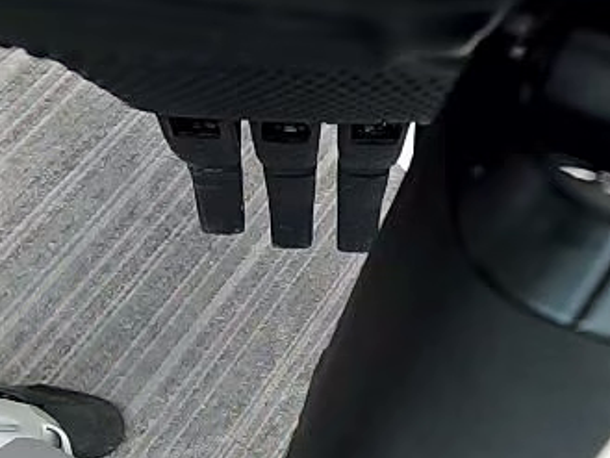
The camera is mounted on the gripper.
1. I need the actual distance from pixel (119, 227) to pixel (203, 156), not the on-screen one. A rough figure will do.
roughly 0.52 m
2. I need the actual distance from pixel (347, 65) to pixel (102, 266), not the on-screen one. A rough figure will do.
roughly 0.60 m
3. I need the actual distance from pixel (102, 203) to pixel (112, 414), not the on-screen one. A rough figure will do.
roughly 0.23 m
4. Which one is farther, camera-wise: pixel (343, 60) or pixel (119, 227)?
pixel (119, 227)
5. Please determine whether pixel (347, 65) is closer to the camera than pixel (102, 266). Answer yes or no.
yes
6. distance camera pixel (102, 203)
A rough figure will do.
roughly 0.63 m
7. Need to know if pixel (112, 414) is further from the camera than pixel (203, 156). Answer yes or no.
yes
